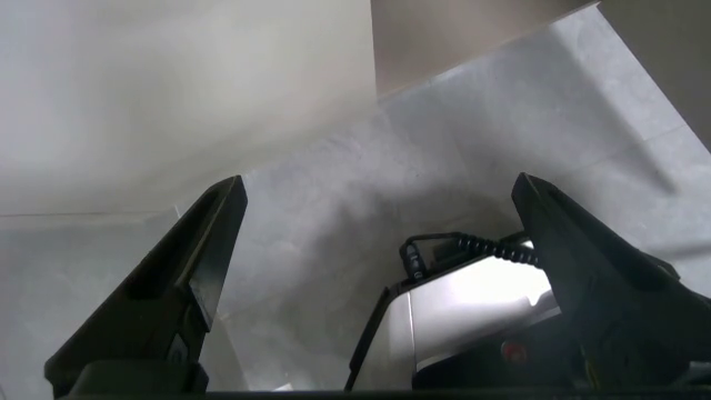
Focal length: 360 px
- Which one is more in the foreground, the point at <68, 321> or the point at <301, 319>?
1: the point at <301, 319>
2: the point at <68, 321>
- 2
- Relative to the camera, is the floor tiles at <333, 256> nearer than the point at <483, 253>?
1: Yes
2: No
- 2
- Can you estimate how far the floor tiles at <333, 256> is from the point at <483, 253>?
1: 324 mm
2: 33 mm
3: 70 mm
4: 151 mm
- 1
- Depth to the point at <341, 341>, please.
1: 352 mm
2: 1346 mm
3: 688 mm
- 3
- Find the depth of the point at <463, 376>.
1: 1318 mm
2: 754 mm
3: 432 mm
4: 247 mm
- 3
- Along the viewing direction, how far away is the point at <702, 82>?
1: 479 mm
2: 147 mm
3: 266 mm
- 1
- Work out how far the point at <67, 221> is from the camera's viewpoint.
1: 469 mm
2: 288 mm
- 1
